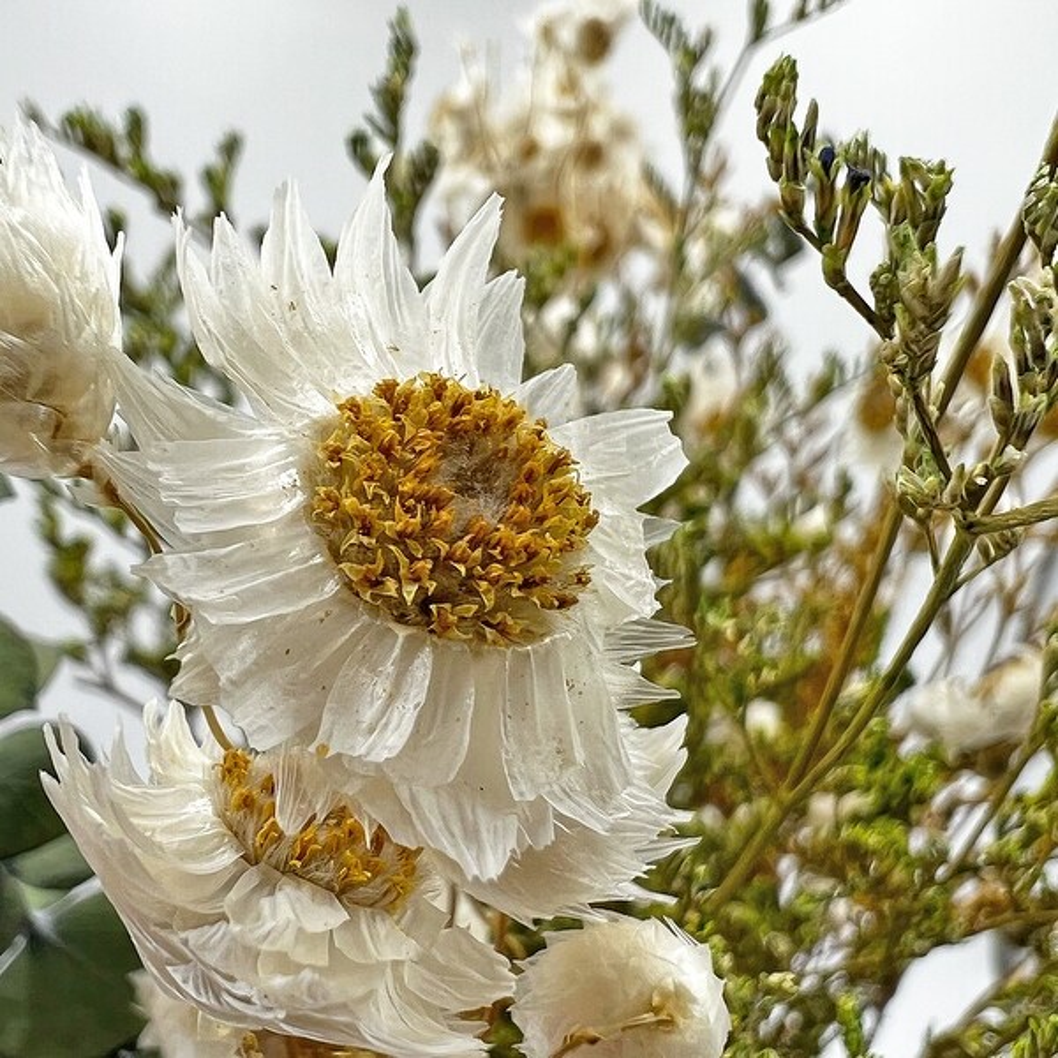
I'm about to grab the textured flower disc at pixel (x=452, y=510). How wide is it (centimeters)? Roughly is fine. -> 1
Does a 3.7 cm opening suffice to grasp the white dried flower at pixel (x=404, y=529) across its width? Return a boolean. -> True
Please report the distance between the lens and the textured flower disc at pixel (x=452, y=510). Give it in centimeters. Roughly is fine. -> 9
